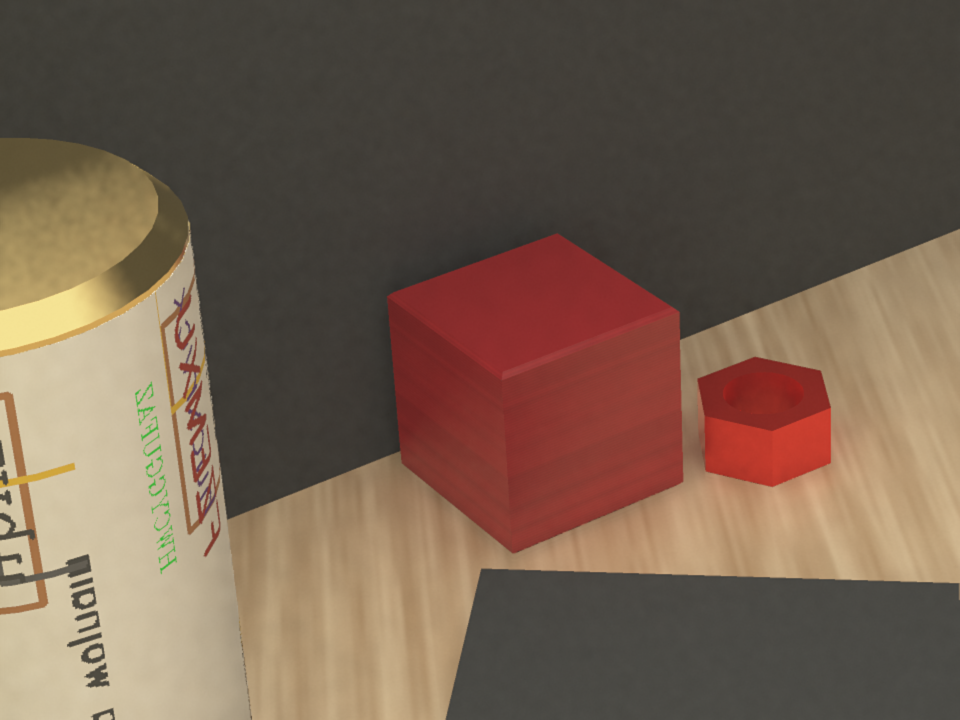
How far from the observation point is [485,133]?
549 millimetres

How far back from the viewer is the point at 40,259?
1.283 feet

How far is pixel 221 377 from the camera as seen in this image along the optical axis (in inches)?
21.11

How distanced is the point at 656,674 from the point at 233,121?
0.427 ft

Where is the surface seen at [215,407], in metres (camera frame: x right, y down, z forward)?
(-0.052, 0.009, 0.538)

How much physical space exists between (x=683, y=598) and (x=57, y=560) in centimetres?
15.6

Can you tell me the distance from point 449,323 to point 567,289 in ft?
0.085

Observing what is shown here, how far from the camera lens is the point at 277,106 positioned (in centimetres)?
51.8

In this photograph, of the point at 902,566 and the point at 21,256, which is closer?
the point at 21,256

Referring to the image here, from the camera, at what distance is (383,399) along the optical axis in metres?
0.562

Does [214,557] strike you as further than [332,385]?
No

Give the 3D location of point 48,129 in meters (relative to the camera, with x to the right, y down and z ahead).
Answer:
(-0.078, -0.042, 0.492)

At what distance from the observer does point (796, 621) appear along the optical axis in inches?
19.91

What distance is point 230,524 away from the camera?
0.550 meters

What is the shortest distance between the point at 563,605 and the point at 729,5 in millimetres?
139

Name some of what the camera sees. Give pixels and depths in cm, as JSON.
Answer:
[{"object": "nut", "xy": [764, 421], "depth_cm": 54.6}]

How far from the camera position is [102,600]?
403mm

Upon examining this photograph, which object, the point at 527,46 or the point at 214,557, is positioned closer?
the point at 214,557
